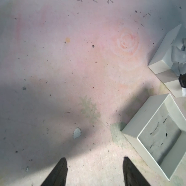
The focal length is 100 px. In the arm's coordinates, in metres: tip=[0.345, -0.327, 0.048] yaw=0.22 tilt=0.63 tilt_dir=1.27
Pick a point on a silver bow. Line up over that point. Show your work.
Silver bow: pixel (174, 53)
Going straight down, the gripper lands at: (85, 146)
Error right in the picture ≈ 0.107 m
Error up in the picture ≈ 0.108 m
Picture right, in the arm's axes = (cos(yaw), sin(yaw)) = (cos(0.22), sin(0.22)) = (0.976, 0.218)
Picture up, in the arm's axes = (-sin(yaw), cos(yaw)) = (-0.218, 0.976)
Move = error right × picture right + error up × picture up = 0.107 × (0.976, 0.218) + 0.108 × (-0.218, 0.976) = (0.081, 0.129) m
Goal = tip + move = (0.345, -0.327) + (0.081, 0.129) = (0.426, -0.198) m
Length of the move = √(0.081² + 0.129²) = 0.152 m
Already lined up (within 0.02 m)? 0.152 ≥ 0.02, so no
